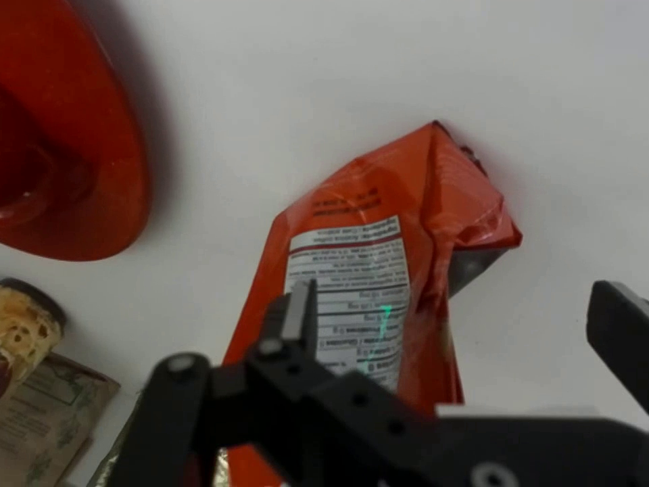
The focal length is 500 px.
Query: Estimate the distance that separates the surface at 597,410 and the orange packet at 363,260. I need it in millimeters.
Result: 211 millimeters
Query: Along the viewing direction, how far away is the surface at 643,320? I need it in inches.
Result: 5.0 inches
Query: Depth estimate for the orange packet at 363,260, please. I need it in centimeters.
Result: 18.9 centimeters
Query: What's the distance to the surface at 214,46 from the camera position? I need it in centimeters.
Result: 22.1 centimeters
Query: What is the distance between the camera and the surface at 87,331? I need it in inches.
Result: 19.2 inches
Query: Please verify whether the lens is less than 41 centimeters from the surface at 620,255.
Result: yes
